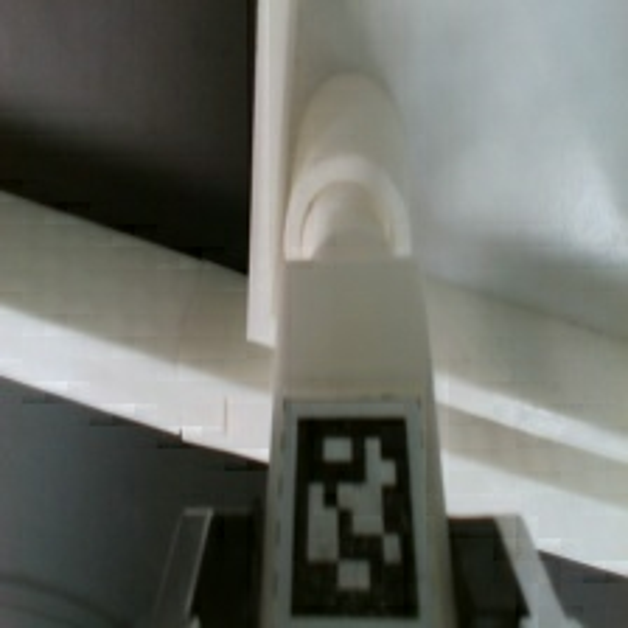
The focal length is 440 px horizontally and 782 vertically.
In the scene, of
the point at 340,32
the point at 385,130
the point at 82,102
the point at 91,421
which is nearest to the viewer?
the point at 385,130

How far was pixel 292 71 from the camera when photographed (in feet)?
0.417

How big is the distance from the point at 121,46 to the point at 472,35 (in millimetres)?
102

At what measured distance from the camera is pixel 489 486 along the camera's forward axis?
148mm

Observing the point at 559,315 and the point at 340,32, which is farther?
the point at 559,315

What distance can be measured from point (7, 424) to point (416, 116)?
0.213 metres

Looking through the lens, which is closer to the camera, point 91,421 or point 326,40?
point 326,40

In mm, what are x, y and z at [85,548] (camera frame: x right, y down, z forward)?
(-136, 78, 259)

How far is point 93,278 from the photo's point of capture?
0.495ft

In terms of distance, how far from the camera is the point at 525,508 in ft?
0.495

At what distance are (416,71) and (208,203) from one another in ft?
0.241

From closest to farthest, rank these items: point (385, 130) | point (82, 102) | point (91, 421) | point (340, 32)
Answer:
point (385, 130)
point (340, 32)
point (82, 102)
point (91, 421)

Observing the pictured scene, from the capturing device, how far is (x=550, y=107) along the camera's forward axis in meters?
0.124

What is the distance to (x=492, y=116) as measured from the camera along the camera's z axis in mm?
127

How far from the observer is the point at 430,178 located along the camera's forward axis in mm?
136

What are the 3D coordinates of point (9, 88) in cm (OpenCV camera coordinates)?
(-10.1, -4.1, 14.5)

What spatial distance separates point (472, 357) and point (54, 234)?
14.3 cm

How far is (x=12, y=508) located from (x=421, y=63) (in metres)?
0.260

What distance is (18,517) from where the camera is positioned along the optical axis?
0.254m

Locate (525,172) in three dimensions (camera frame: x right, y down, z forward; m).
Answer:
(0.062, -0.023, 0.132)

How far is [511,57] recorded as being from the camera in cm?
12.0

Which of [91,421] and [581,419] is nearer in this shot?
[581,419]

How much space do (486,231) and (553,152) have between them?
0.074 ft
